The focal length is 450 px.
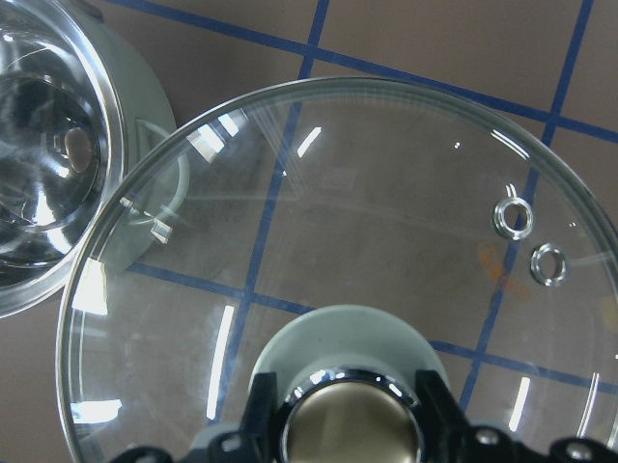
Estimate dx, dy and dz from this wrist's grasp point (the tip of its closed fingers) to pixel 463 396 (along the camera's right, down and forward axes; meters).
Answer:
(0.145, 0.117, 0.307)

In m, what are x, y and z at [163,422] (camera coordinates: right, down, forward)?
(-0.078, 0.100, 0.230)

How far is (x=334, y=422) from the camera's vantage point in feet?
0.436

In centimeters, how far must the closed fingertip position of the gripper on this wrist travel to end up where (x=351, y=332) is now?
2.3

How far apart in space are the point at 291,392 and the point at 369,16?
36.4 centimetres

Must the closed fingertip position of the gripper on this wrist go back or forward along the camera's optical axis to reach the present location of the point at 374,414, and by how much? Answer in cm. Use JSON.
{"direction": "back", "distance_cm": 2.7}

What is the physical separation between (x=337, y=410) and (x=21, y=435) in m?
0.458

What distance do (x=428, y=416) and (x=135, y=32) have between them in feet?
1.341

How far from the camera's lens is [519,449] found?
0.359ft

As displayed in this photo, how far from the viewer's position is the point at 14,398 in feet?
1.442

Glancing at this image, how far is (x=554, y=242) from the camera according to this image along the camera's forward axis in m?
0.243

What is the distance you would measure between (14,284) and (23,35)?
189mm

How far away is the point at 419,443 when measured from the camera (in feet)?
0.425

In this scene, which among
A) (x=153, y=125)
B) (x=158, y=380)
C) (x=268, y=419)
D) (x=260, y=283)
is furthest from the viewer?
(x=260, y=283)

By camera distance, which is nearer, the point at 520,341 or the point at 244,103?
the point at 244,103

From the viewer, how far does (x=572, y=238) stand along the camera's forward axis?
232 mm

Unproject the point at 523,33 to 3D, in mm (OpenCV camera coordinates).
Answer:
(192, -180, 408)

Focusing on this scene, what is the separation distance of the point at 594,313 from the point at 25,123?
17.27 inches

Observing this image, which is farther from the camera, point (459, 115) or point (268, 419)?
point (459, 115)

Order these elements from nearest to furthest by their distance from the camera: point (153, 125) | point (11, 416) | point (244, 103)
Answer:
point (244, 103) → point (153, 125) → point (11, 416)

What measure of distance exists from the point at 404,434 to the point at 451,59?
367mm

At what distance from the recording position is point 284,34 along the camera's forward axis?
0.406 meters

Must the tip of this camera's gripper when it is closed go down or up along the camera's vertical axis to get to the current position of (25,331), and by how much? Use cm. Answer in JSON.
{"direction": "down", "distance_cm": 4.0}

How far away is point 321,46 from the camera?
0.407m

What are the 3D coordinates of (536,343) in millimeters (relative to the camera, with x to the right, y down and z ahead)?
(200, 104, 402)

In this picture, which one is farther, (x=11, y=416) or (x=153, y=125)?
(x=11, y=416)

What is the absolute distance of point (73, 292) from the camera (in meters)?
0.212
